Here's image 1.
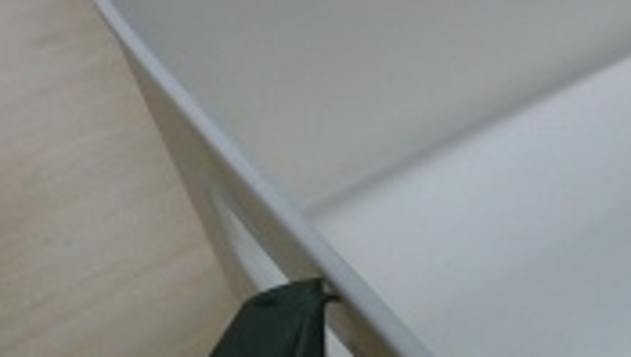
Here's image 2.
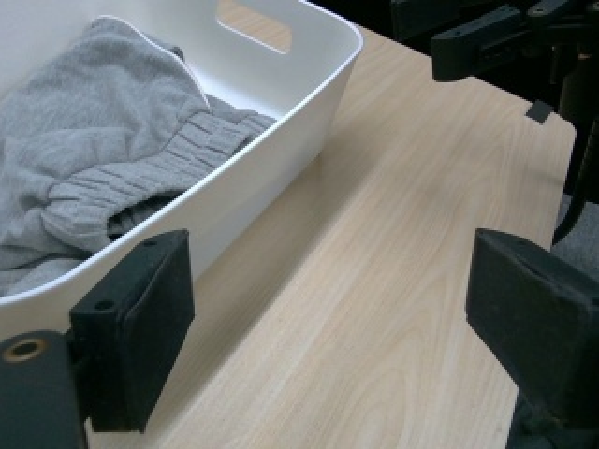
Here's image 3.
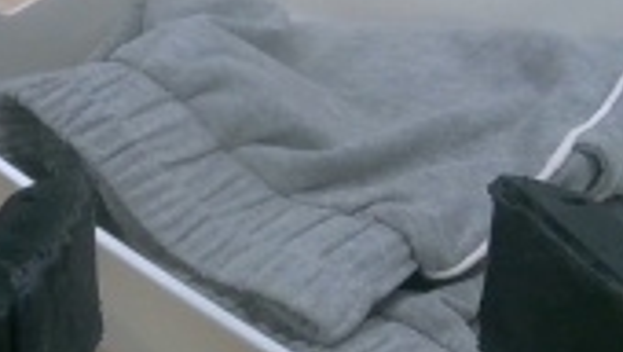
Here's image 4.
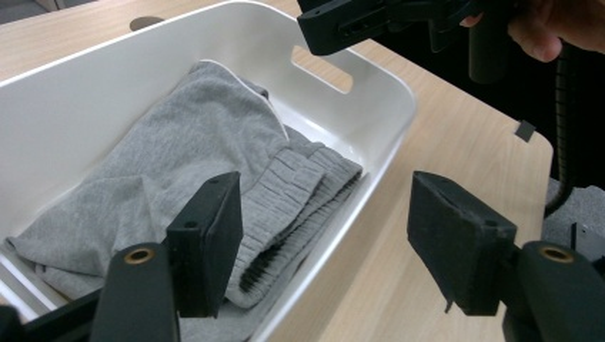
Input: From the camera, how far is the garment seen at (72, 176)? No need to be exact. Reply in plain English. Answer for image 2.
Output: In camera coordinates, the garment seen at (72, 176) has a depth of 8 in.
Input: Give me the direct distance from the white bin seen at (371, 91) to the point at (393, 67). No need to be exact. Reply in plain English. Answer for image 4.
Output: The straight-line distance between the white bin seen at (371, 91) and the point at (393, 67) is 8 in.
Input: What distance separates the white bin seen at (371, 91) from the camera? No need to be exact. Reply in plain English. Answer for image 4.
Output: The white bin seen at (371, 91) has a depth from the camera of 11 in.
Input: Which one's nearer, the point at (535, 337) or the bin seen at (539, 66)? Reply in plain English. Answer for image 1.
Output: Comparing how far the point at (535, 337) and the bin seen at (539, 66) are from the camera, the nearer is the point at (535, 337).
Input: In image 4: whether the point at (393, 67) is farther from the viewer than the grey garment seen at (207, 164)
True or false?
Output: true
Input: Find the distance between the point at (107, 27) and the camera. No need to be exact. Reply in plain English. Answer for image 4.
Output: The point at (107, 27) has a depth from the camera of 15 in.
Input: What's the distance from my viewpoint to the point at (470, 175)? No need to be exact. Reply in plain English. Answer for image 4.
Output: In camera coordinates, the point at (470, 175) has a depth of 14 in.
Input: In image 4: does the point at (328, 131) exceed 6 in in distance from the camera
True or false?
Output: true
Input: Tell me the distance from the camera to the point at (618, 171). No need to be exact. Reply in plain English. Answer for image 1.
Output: In camera coordinates, the point at (618, 171) has a depth of 9 in.
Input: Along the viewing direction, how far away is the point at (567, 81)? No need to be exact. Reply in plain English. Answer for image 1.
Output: Seen from the camera, the point at (567, 81) lies at a depth of 10 in.
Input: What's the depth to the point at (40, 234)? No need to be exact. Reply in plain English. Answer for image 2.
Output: The camera's distance to the point at (40, 234) comes out to 7 in.
